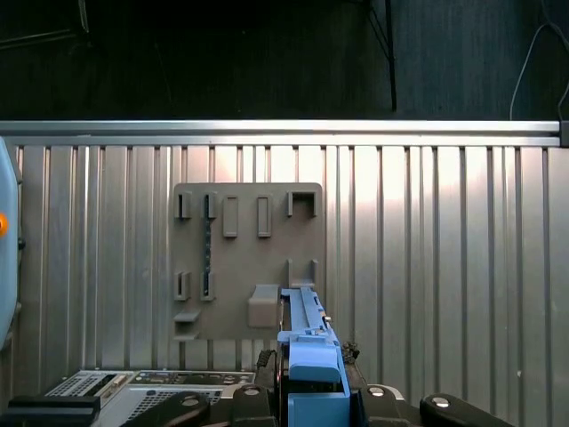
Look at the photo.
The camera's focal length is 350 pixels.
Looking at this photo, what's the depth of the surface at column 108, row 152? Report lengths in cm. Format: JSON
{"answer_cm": 50}
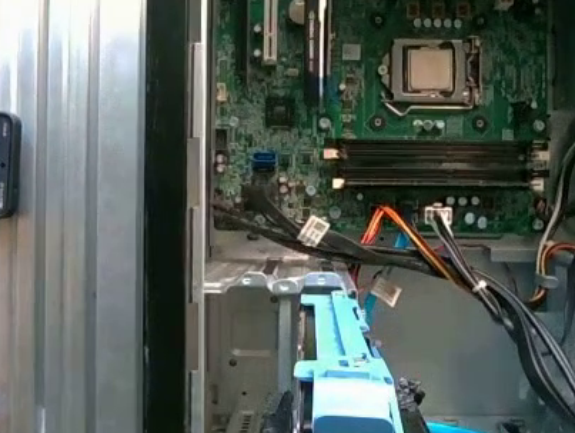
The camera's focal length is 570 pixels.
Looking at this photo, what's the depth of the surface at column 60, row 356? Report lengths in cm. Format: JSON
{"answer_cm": 44}
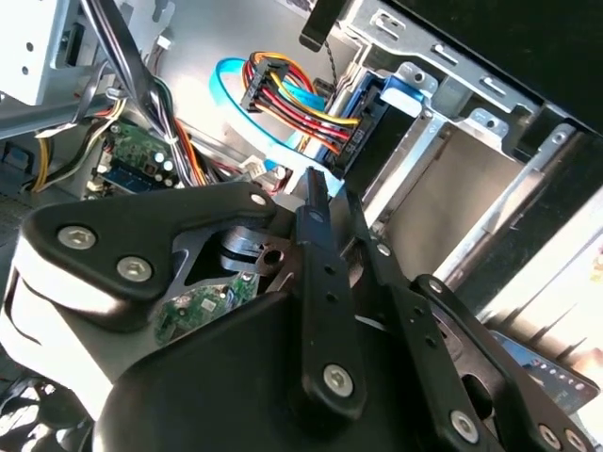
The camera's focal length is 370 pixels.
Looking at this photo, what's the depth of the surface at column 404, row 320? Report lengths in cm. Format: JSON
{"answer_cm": 9}
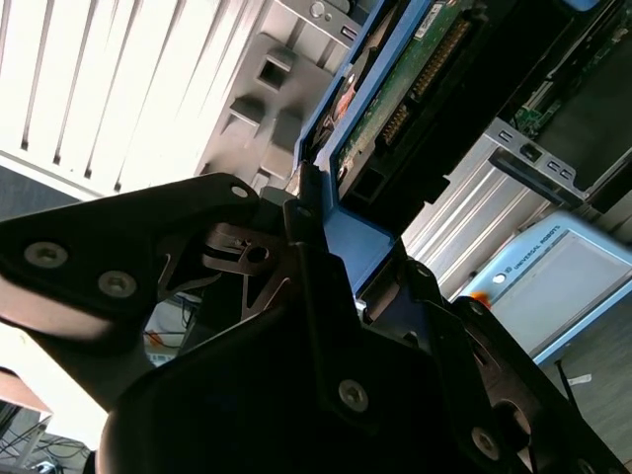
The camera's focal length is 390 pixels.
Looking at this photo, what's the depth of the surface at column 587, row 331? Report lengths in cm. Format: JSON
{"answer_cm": 180}
